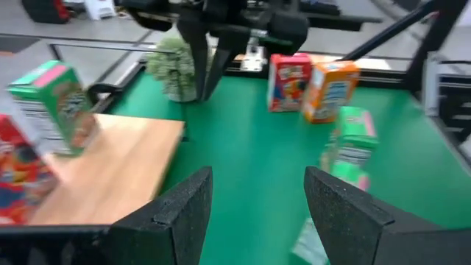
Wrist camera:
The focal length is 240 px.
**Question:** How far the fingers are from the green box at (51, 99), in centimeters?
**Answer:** Approximately 33.0cm.

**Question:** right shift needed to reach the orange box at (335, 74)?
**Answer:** Yes.

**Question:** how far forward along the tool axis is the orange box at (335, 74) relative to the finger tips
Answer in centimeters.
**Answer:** Approximately 35.5cm.

